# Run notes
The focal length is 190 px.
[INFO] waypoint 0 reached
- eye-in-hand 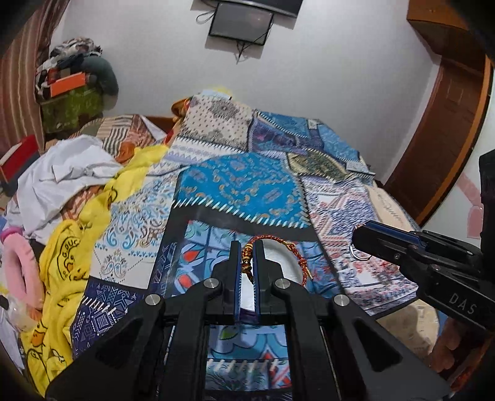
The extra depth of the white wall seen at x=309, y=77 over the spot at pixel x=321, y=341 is 117.7cm.
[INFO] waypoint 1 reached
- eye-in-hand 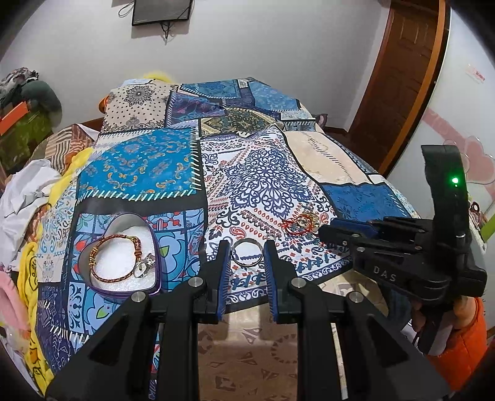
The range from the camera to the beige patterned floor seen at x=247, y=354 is 10.8cm.
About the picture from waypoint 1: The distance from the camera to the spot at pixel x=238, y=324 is 11.7cm.
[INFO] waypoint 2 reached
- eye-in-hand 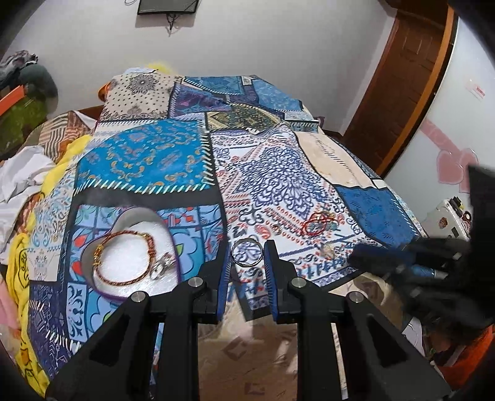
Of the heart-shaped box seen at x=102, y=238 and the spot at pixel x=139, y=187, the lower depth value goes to the heart-shaped box seen at x=102, y=238.
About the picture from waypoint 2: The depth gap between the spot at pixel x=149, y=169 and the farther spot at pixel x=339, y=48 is 96.4cm.
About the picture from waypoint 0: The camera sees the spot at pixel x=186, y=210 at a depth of 24.9cm.
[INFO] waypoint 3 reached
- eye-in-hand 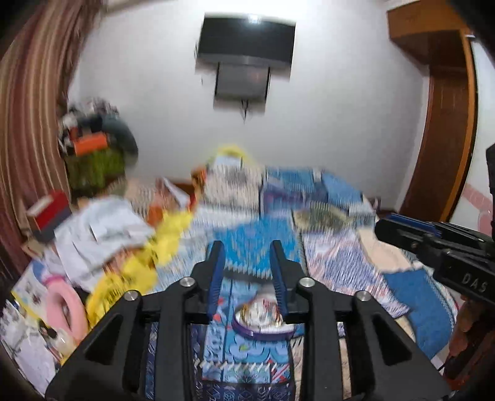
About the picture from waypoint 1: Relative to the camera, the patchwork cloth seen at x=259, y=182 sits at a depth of 23.5cm.
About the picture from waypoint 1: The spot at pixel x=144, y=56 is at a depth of 90.9cm.
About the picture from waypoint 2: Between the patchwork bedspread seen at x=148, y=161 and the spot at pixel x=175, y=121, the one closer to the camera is the patchwork bedspread seen at x=148, y=161.
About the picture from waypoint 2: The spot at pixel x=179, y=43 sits 93.5cm from the camera.
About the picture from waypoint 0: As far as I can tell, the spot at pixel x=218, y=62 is 111.5cm from the camera.
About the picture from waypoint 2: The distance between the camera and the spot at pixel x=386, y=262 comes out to 11.0cm.
